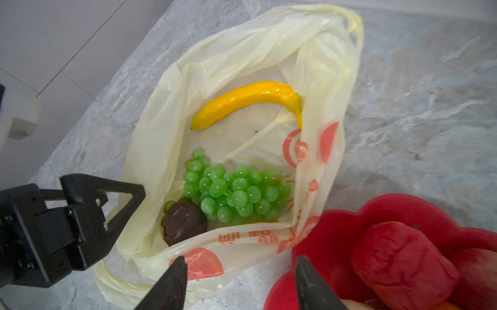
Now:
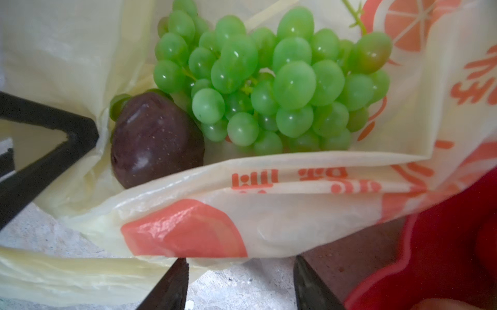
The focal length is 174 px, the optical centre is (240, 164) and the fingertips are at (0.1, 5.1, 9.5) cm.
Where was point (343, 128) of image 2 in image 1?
[269, 210]
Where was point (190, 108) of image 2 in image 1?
[200, 207]
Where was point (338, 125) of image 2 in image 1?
[265, 209]
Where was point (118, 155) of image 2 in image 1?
[168, 231]
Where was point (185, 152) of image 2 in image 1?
[197, 227]
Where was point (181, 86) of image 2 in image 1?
[196, 193]
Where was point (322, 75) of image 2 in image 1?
[252, 192]
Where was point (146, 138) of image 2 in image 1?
[181, 223]
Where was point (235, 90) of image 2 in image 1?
[221, 195]
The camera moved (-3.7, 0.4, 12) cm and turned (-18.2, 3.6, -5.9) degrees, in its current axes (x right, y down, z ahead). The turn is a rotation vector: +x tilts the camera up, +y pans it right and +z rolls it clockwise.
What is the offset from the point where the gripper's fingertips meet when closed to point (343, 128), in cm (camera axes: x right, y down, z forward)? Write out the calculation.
Match in image 1: (269, 210)
Lens distortion: small
Corrected for the turn = (269, 210) rotated by (18.2, -3.6, 5.9) degrees = (255, 156)
Shift in x = 255 - 343 = -88 px
Pixels from centre = 255 - 240 = 15 px
Depth = (focal length × move right - pixels from centre × move ahead) / shift = (174 × (-3.7) - 15 × 12) / (-88) = (-643.8 - 180) / (-88) = -823.8 / (-88) = 9.4 cm
Right of the camera = (x - centre x) × depth / focal length = (343 - 240) × 9.4 / 174 = 5.6 cm
Down from the camera = (y - centre y) × depth / focal length = (128 - 164) × 9.4 / 174 = -1.9 cm
Offset = (right, down, depth) - fingertips = (5.6, -1.9, 9.4) - (0.1, 5.1, 9.5) = (5.5, -7.0, -0.1) cm
Would closing now pinch that exact spot? no
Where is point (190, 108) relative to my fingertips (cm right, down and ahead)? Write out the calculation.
Match in image 1: (200, 207)
Lens distortion: small, but non-square pixels can throw off triangulation
Depth by eye ≈ 11.0 cm
Right of the camera ≈ -3.2 cm
Down from the camera ≈ -3.3 cm
Offset = (right, down, depth) - fingertips = (-3.2, -3.3, 11.0) - (0.1, 5.1, 9.5) = (-3.3, -8.4, 1.5) cm
Would closing now pinch that exact spot? no
